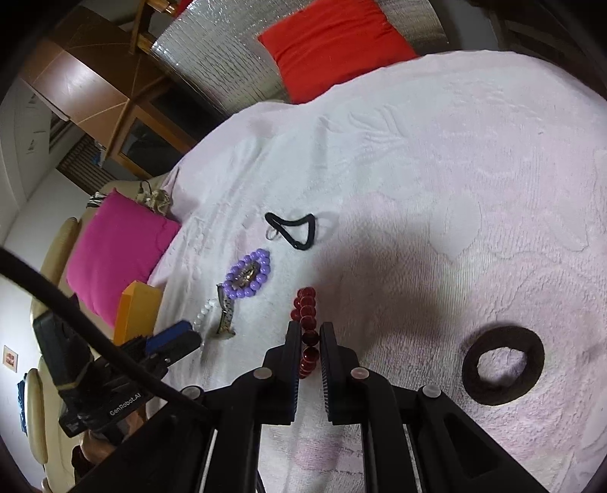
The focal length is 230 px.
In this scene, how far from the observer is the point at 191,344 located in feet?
0.592

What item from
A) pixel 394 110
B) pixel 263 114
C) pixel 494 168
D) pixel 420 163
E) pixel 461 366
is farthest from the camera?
pixel 263 114

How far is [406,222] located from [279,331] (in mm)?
132

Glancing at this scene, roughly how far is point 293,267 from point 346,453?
15.6cm

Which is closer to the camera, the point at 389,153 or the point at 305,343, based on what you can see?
the point at 305,343

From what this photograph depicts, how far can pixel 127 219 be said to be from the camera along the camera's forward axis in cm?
52.5

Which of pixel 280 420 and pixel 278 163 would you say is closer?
pixel 280 420

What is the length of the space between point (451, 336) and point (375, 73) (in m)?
0.511

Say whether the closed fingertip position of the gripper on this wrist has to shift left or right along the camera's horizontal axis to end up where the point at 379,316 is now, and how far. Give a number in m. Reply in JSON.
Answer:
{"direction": "right", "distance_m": 0.045}

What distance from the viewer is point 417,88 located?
0.233 meters

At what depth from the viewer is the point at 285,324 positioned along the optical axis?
185mm

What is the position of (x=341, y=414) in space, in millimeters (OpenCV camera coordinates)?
(11, 48, 65)

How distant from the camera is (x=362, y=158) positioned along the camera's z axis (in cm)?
21.9

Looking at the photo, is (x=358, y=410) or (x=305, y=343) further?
(x=305, y=343)

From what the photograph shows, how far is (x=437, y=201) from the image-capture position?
0.490ft

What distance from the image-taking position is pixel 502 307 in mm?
98

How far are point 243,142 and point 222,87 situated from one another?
23.26 inches

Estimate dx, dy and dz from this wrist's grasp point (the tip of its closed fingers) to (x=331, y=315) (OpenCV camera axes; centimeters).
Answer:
(1.6, -0.2, 3.4)

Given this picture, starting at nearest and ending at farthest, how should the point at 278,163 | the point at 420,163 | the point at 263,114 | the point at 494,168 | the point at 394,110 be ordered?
the point at 494,168 < the point at 420,163 < the point at 394,110 < the point at 278,163 < the point at 263,114

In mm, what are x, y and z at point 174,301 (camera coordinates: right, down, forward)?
(-221, 56, 340)

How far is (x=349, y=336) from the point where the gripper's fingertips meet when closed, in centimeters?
3.4

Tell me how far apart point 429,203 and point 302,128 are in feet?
1.019

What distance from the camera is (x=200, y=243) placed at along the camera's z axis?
1.216 feet

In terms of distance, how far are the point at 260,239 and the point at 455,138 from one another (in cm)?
23.1

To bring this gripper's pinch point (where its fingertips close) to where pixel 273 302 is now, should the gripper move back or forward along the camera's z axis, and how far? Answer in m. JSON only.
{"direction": "forward", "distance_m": 0.076}

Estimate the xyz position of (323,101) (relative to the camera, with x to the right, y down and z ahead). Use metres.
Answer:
(0.032, -0.347, 0.397)

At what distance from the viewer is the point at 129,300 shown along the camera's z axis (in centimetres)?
44.2
